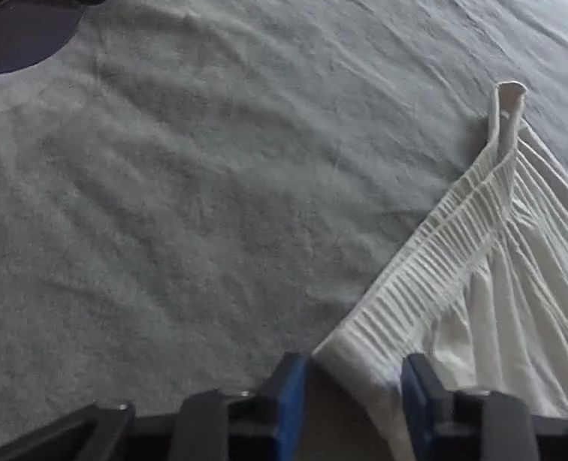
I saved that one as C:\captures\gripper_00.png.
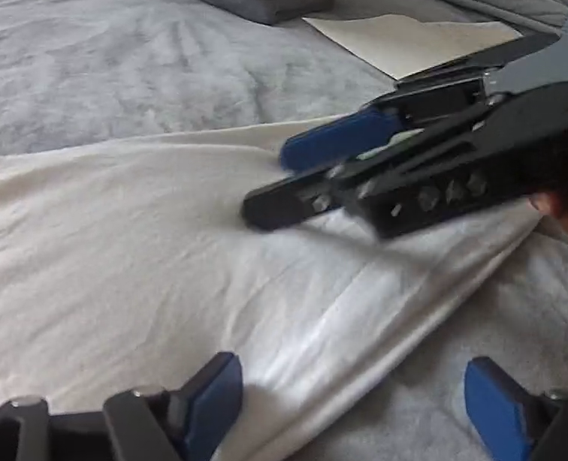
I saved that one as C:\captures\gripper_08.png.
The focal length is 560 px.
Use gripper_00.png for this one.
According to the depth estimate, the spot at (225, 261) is 0.166 meters from the camera.
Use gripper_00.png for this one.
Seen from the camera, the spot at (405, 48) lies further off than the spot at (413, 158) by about 0.052 meters.
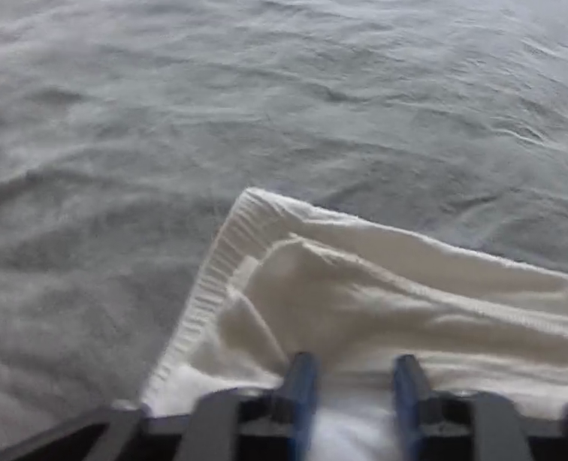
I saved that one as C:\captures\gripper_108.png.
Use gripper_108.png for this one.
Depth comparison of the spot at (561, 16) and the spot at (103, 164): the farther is the spot at (561, 16).
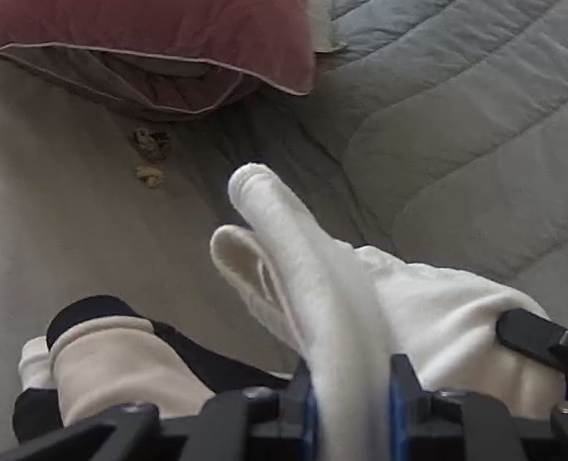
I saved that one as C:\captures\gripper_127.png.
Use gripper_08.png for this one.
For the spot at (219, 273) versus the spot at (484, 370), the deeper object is the spot at (219, 273).
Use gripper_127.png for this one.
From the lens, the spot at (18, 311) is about 0.385 meters away.
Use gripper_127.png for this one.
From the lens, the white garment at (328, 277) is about 0.161 meters away.
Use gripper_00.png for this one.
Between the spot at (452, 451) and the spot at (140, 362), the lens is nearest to the spot at (452, 451).
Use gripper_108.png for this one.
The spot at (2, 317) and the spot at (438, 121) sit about 0.243 meters from each other.
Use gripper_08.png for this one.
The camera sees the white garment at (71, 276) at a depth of 0.173 meters.
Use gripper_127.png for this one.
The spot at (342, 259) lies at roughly 0.177 meters from the camera.
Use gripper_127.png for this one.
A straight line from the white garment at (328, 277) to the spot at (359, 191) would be 0.495 meters long.
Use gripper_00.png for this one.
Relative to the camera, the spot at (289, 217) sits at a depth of 0.187 meters.
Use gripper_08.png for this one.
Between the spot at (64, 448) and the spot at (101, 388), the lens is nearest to the spot at (64, 448).
